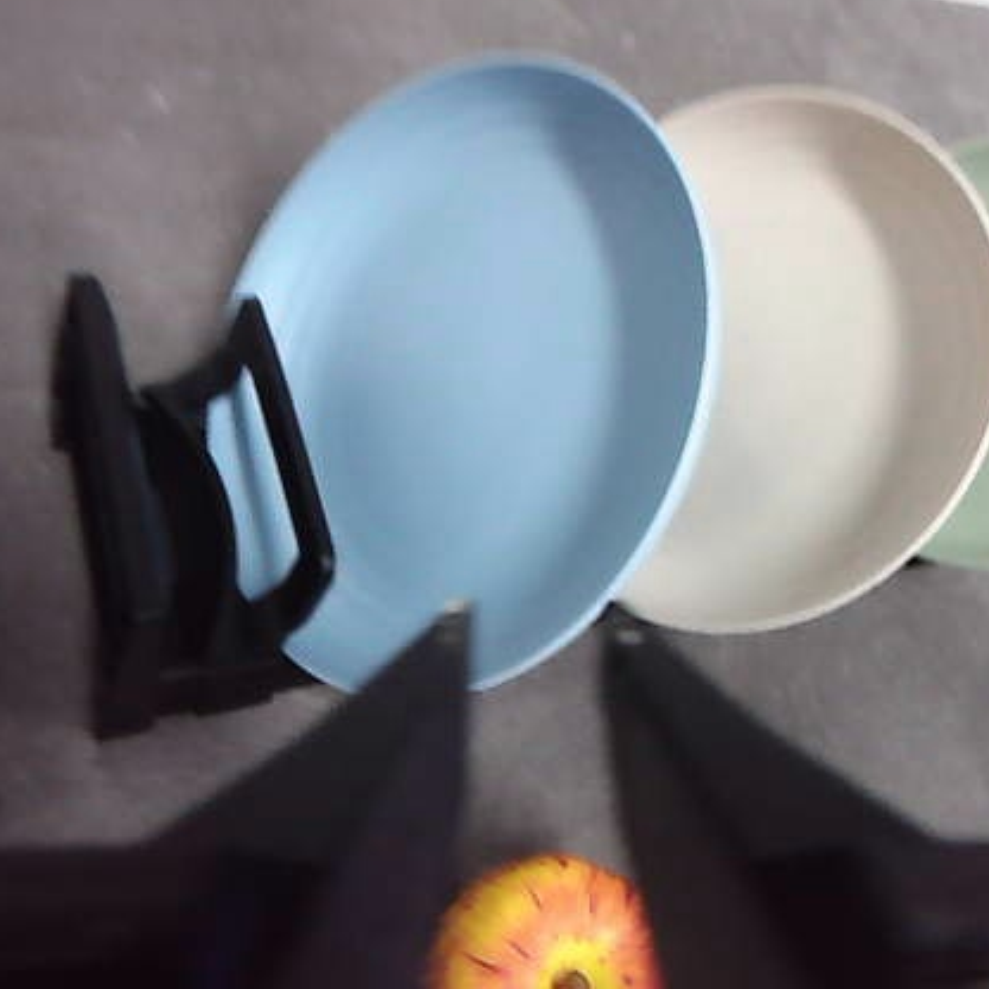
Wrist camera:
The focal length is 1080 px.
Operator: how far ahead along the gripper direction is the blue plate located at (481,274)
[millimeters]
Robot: 239 millimeters.
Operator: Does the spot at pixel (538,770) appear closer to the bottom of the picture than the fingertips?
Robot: Yes.
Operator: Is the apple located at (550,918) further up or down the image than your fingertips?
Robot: Down.
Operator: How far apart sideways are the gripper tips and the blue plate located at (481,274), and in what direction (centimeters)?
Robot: Left 1.9 centimeters.
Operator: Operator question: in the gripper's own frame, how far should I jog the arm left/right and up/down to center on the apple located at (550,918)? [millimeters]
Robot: Right 3 millimeters; down 152 millimeters.
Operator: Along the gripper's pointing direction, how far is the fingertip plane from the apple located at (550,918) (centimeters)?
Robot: 10.7 centimeters.
